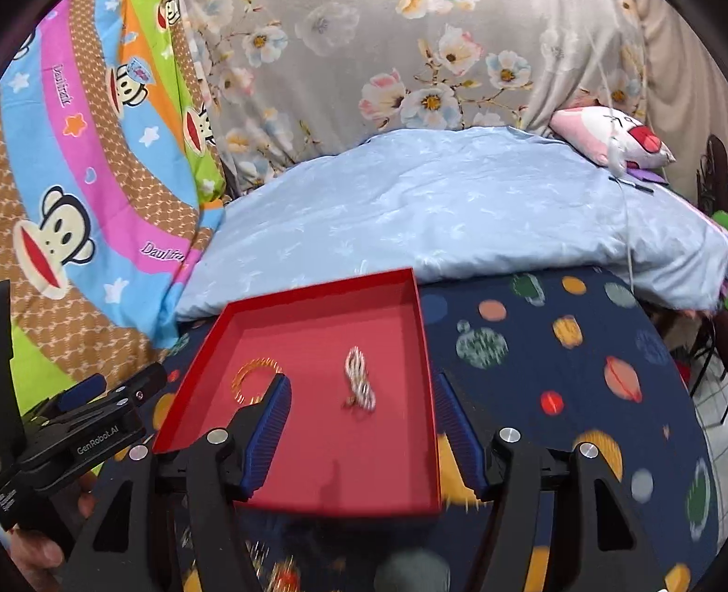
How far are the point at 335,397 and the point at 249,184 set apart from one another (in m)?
1.075

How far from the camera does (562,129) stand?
695mm

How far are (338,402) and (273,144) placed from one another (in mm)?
1054

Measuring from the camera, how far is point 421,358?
0.261m

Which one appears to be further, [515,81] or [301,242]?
[515,81]

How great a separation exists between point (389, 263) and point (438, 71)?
85.3cm

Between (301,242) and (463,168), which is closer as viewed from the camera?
(301,242)

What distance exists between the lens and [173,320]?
40.4 centimetres

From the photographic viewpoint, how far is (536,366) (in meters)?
0.222

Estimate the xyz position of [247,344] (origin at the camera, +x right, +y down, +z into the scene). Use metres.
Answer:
(-0.150, 0.061, 0.345)

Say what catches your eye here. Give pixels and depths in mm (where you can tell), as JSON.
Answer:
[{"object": "bunched pearl bracelet", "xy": [359, 379]}, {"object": "pink plush toy", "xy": [608, 134]}, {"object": "red tray", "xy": [324, 290], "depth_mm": 328}, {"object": "gold bangle", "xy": [254, 374]}]

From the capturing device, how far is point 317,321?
0.347 meters

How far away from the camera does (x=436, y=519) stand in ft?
0.474

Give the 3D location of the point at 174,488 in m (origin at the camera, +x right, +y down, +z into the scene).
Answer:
(-0.055, 0.055, 0.056)

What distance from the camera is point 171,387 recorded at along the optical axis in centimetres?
31.3

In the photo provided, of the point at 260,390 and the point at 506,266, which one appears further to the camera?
the point at 506,266

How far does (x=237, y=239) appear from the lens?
0.567m

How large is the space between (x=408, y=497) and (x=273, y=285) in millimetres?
306
